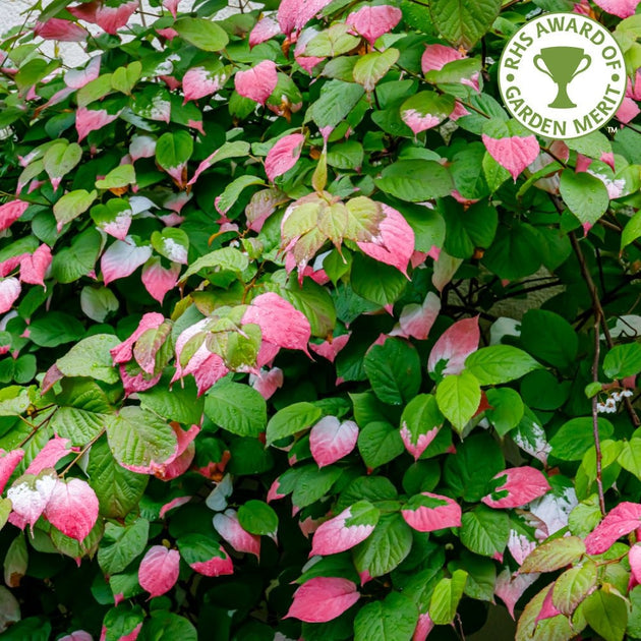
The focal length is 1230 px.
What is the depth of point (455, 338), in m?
1.752
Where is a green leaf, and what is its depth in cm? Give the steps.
Pixel: (113, 482)
Endpoints: (94, 444), (128, 513)
Size in pixels = √((128 - 94)² + (513 - 444)²) = 77 px
True size ≈ 9.7 cm
Distance = focal length · true size / size in pixels = 1230 · 9.7 / 77 = 154.9 cm
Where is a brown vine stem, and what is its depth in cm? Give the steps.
Pixel: (596, 420)
Endpoints: (596, 316), (602, 514)
Size in pixels = √((602 - 596)² + (514 - 316)²) = 198 px
True size ≈ 26.0 cm
Distance = focal length · true size / size in pixels = 1230 · 26.0 / 198 = 161.5 cm
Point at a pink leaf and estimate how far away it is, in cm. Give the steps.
Pixel: (323, 599)
Endpoints: (285, 616), (356, 589)
Size in pixels = √((356 - 285)² + (616 - 589)²) = 76 px
True size ≈ 10.4 cm
Distance = focal length · true size / size in pixels = 1230 · 10.4 / 76 = 168.3 cm
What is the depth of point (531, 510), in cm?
168.1
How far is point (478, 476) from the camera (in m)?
1.718
